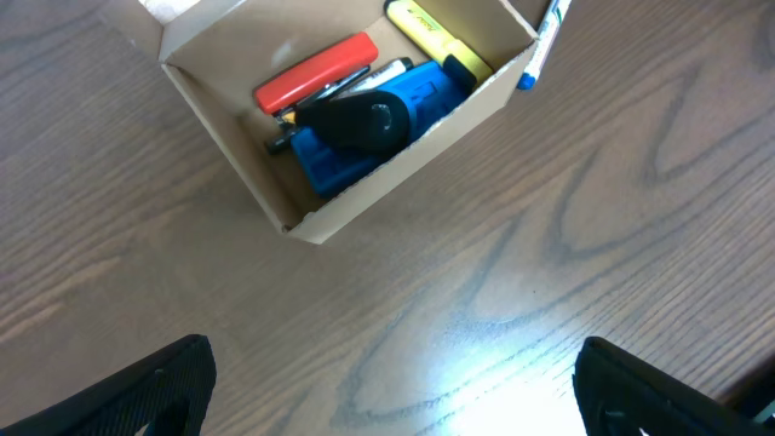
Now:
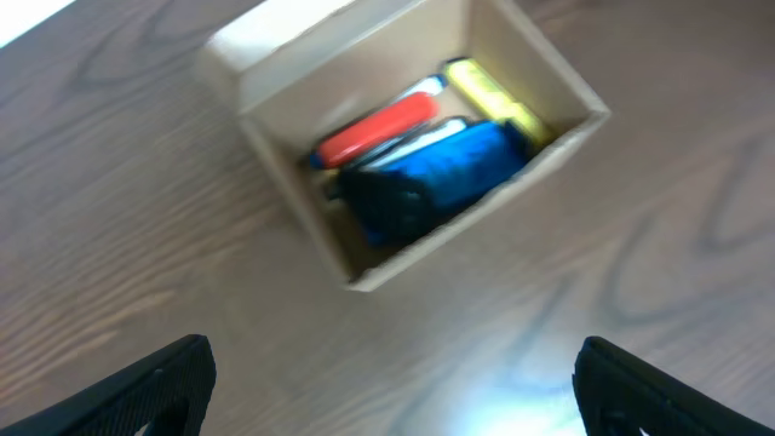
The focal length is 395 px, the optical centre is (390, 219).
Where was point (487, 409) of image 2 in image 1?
[442, 349]
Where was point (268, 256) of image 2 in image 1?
[214, 215]
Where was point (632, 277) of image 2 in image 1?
[579, 211]
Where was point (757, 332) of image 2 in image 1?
[695, 255]
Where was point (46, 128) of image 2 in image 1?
out of view
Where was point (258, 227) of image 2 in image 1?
[201, 185]
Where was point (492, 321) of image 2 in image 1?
[444, 264]
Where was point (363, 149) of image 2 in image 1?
[303, 96]
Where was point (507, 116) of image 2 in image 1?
[447, 55]
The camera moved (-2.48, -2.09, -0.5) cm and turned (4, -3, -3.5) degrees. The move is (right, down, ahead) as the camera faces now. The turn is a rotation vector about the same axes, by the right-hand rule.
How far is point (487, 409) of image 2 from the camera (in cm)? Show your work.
In image 1: (442, 349)
Lens distortion: small
With the camera's turn undone = (442, 349) rotated by (-4, 3, 3.5) degrees = (456, 385)
Disparity in x = 456 − 487 = -31 px
Pixels from centre = 456 − 390 = 66 px
Depth = (focal length × move right − pixels from centre × move ahead) ÷ disparity = (395 × (-2.48) − 66 × (-0.5)) ÷ (-31) = (-979.6 − (-33)) ÷ (-31) = -946.6 ÷ (-31) = 30.5 cm
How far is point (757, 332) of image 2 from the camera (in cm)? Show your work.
In image 1: (695, 255)
Lens distortion: small
With the camera's turn undone = (695, 255) rotated by (-4, 3, 3.5) degrees = (729, 306)
Disparity in x = 729 − 757 = -28 px
Pixels from centre = 729 − 390 = 339 px
Depth = (focal length × move right − pixels from centre × move ahead) ÷ disparity = (395 × (-2.48) − 339 × (-0.5)) ÷ (-28) = (-979.6 − (-169.5)) ÷ (-28) = -810.1 ÷ (-28) = 28.9 cm
